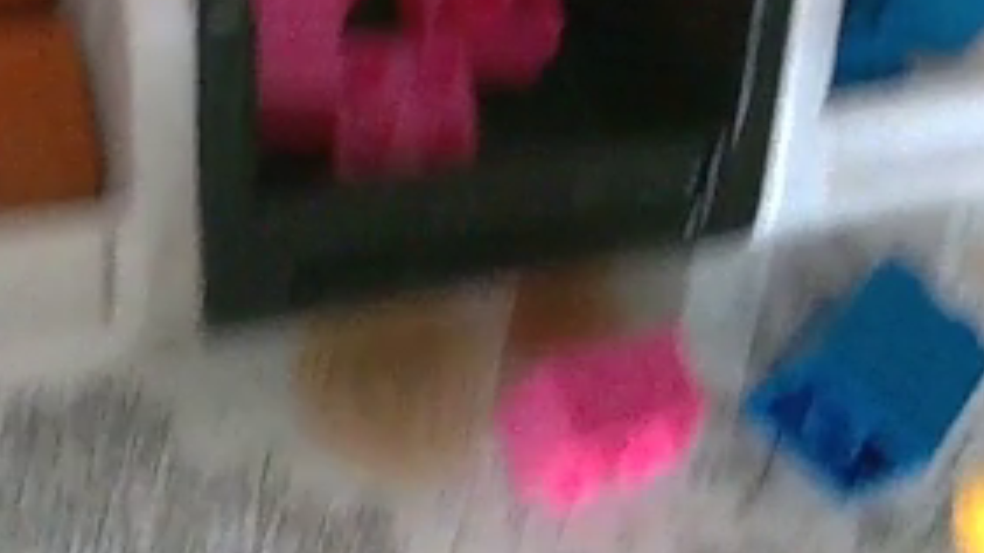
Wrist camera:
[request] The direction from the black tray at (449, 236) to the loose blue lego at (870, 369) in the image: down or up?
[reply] down
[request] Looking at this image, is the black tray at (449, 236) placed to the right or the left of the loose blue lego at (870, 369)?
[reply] left
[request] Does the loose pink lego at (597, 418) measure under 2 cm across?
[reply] Nope
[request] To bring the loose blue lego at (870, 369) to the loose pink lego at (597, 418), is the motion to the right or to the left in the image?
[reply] left
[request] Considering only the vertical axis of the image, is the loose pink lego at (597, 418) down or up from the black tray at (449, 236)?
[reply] down
